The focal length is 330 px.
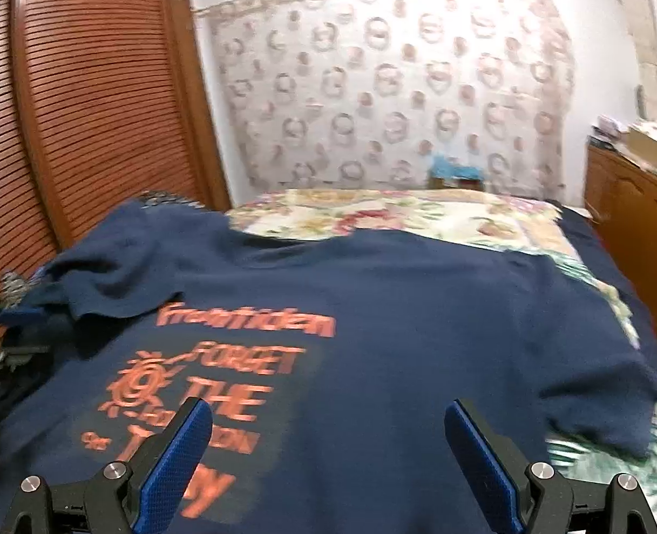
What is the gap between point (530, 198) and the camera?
1876mm

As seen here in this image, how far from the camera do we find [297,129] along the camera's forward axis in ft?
7.252

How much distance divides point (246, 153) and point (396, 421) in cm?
241.8

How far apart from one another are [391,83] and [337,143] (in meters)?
0.527

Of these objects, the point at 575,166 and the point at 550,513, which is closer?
the point at 550,513

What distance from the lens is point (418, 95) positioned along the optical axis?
6.186ft

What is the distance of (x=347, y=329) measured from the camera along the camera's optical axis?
1.115ft

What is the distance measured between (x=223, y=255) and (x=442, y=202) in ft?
3.375

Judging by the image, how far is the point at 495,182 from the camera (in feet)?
6.348

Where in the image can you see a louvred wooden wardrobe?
(61,107)

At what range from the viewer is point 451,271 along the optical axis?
1.317 feet

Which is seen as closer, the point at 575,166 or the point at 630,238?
the point at 630,238

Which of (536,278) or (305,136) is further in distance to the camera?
(305,136)

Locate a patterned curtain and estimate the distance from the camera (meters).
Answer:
[385, 80], 1.898 meters

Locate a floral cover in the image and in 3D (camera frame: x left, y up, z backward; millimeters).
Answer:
(385,215), at (-199, 186, -1242)

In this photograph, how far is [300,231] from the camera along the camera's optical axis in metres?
1.183

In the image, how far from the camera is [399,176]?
216.6cm

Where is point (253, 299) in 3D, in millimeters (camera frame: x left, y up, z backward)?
(89, -38, -414)

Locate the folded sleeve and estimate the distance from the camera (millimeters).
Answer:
[115, 274], 417 millimeters

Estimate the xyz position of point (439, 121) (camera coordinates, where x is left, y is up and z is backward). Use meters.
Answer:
(-0.648, 0.883, -1.919)

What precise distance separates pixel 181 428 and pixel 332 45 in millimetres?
2267
